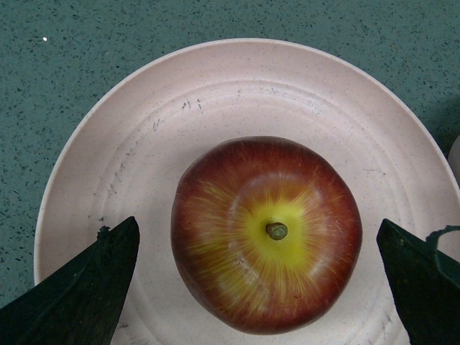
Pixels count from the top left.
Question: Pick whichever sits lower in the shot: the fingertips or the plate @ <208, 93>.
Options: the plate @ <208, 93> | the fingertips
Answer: the fingertips

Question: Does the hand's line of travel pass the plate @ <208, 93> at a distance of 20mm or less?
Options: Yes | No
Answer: No

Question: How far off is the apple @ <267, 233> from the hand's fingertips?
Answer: 5mm

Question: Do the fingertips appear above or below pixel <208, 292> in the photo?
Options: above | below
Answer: above

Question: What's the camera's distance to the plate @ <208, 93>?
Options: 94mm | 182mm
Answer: 182mm

